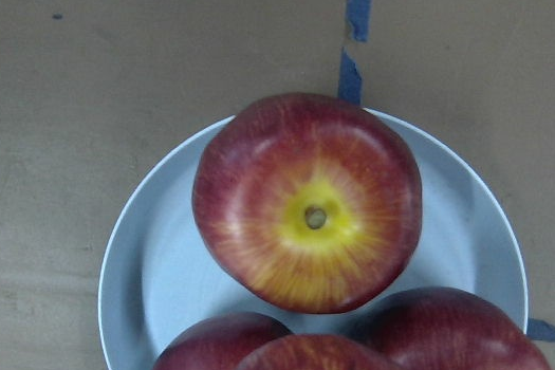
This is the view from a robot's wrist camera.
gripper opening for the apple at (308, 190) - 7.2 centimetres
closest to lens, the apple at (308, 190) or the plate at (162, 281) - the apple
